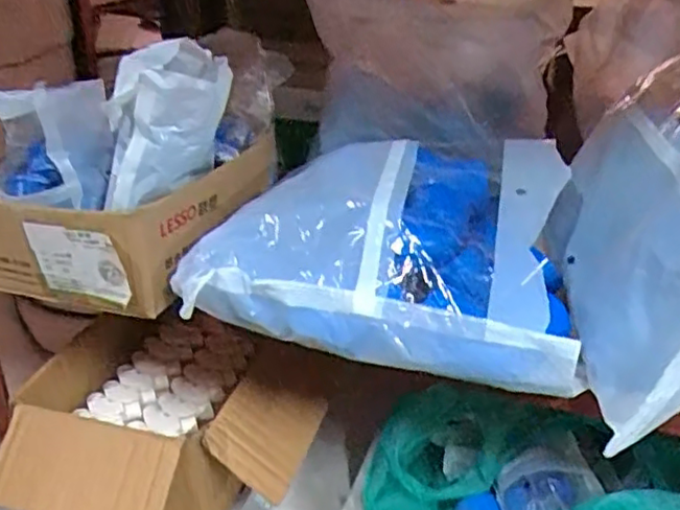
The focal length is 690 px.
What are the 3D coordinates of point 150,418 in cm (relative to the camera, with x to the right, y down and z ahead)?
(-22.8, 19.7, 82.7)

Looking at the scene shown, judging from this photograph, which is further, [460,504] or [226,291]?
[460,504]

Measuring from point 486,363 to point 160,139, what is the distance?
0.992ft

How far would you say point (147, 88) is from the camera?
50.1cm

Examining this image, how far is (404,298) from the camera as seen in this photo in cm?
52.6

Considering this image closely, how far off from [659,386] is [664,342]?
3.0 centimetres

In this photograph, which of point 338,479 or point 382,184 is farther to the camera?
point 338,479

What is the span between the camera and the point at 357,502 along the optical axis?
838 millimetres

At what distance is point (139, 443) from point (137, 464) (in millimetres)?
20

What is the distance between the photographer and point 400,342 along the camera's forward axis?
512mm

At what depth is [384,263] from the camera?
536 mm

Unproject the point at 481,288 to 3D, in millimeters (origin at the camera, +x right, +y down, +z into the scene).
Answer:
(108, 26, 524)

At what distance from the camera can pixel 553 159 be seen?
607 millimetres

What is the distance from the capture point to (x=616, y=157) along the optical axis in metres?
0.600

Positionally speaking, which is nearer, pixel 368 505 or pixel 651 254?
pixel 651 254

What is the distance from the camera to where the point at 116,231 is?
0.528 m

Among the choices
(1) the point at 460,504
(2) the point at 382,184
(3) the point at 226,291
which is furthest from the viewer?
(1) the point at 460,504

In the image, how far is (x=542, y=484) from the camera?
75.0 cm

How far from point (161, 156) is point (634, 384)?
394mm

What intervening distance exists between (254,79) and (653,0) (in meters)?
0.386

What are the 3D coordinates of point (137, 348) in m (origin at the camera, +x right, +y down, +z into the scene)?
(-0.280, 0.129, 0.948)

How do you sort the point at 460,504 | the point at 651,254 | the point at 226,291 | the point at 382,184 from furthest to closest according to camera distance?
the point at 460,504
the point at 382,184
the point at 226,291
the point at 651,254

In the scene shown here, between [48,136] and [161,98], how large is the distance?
3.92 inches
